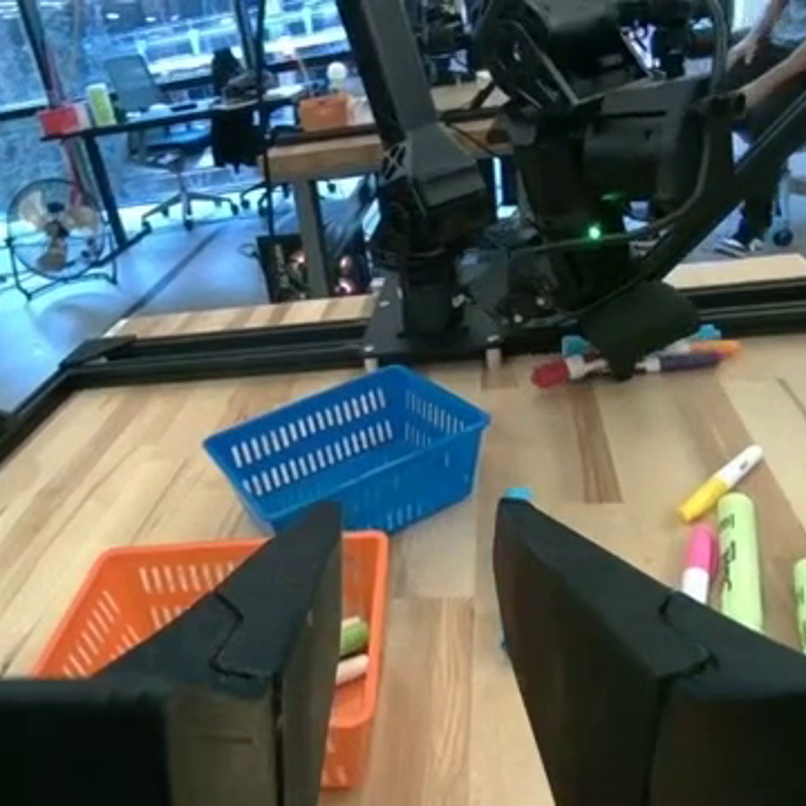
Report the depth value at the pink marker seen at (701, 549).

About 0.378 meters.

In the eye-in-hand camera, how far vertically is the pink marker seen at (701, 549) from the gripper's approach line?

Down: 0.142 meters.

is the pink marker seen at (701, 549) on the gripper's right side
Reply YES or NO.

YES.

